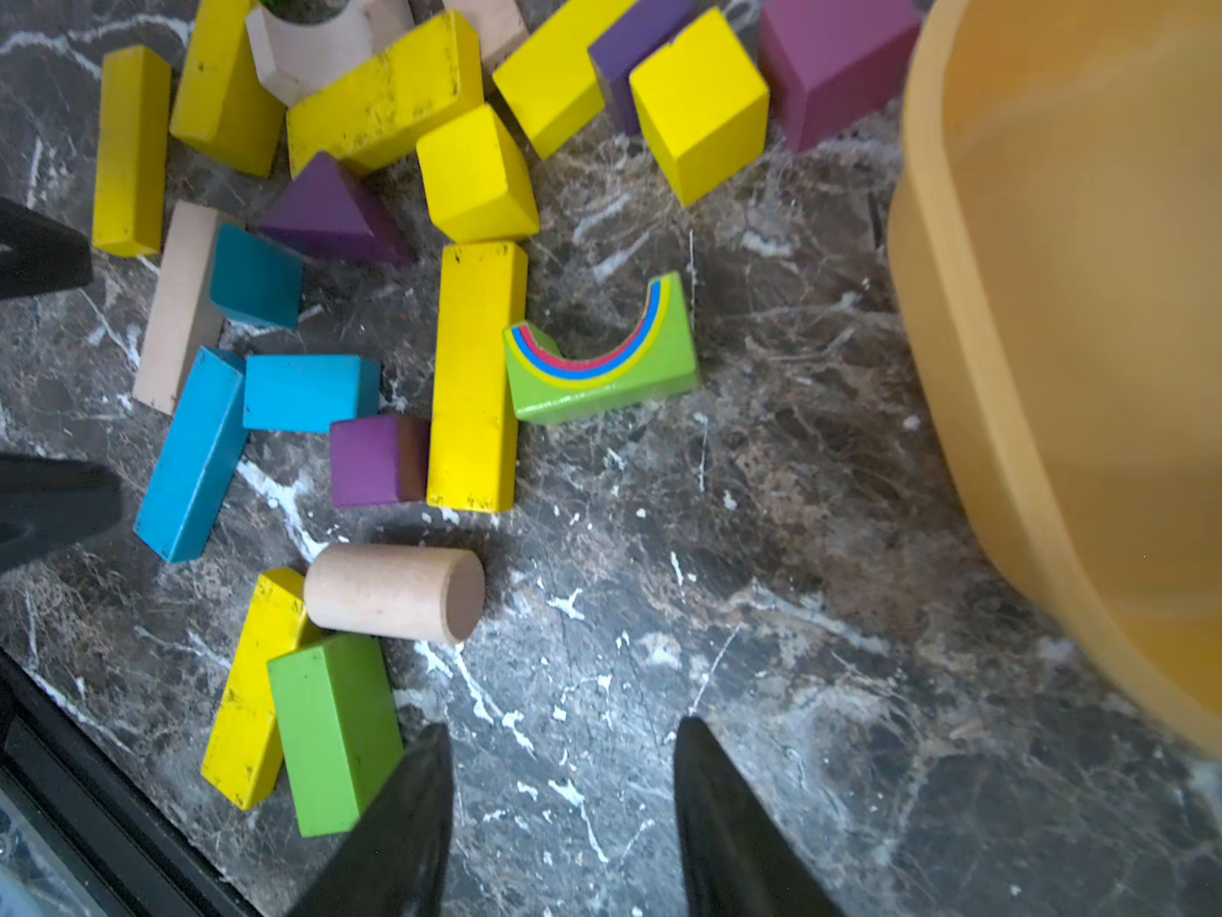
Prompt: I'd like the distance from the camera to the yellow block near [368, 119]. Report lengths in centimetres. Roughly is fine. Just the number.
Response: 20

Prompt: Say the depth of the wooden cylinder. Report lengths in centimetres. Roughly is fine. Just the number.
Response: 18

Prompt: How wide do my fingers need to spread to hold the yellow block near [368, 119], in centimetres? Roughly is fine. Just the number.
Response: 4

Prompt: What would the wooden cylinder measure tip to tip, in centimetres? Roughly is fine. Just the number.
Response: 6

